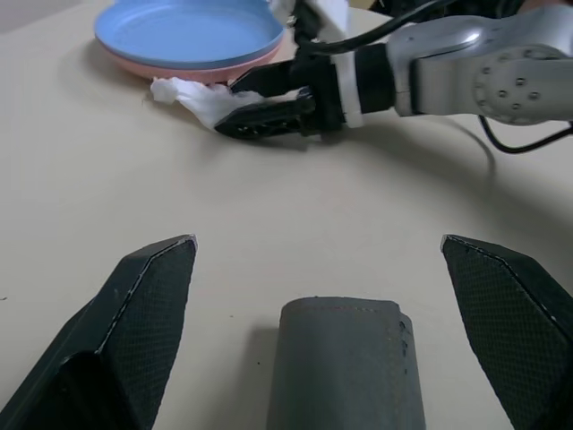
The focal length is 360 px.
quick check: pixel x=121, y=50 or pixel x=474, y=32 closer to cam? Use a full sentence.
Between pixel x=121, y=50 and pixel x=474, y=32, the one closer to the camera is pixel x=474, y=32.

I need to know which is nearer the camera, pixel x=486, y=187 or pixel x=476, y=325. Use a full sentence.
In the depth comparison of pixel x=486, y=187 and pixel x=476, y=325, the closer one is pixel x=476, y=325.

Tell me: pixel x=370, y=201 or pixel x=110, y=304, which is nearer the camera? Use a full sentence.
In the comparison between pixel x=370, y=201 and pixel x=110, y=304, the closer to the camera is pixel x=110, y=304.

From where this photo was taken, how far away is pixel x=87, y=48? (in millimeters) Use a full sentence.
Measured from the camera, pixel x=87, y=48 is 395 mm away.

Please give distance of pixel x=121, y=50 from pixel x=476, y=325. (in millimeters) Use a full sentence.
Pixel x=476, y=325 lies at a distance from pixel x=121, y=50 of about 350 mm.

